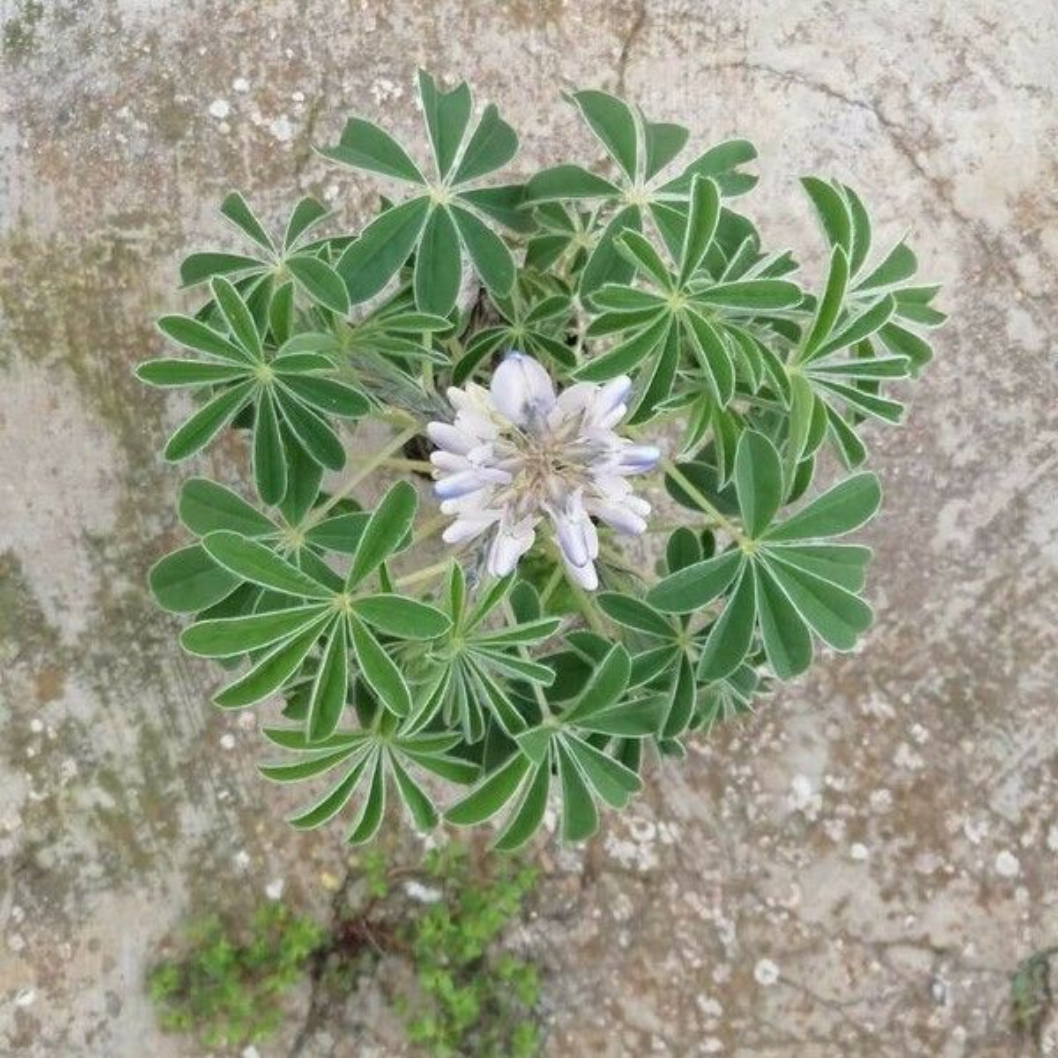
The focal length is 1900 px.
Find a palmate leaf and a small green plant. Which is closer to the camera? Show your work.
Palmate leaf: at (307, 603), depth ≈ 55.4 cm
Small green plant: at (233, 976), depth ≈ 79.8 cm
Depths: 55.4 < 79.8
Answer: palmate leaf
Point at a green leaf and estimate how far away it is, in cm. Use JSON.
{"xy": [247, 632], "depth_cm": 54.3}
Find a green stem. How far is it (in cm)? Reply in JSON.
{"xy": [362, 473], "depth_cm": 61.9}
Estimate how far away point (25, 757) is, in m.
0.81
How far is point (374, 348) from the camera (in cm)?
58.7
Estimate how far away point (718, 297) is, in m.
0.55
